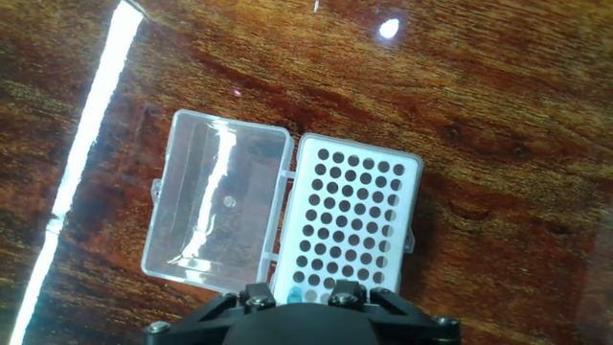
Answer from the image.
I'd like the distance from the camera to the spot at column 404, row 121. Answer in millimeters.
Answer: The depth is 353 mm.
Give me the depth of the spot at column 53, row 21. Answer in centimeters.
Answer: Around 35.3 cm.
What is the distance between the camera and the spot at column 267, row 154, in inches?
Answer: Somewhere near 13.8 in.
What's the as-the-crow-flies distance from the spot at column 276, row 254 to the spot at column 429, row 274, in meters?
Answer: They're about 0.128 m apart.
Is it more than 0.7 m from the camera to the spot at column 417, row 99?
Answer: No.
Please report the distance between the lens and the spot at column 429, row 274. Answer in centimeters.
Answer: The spot at column 429, row 274 sits about 34.7 cm away.
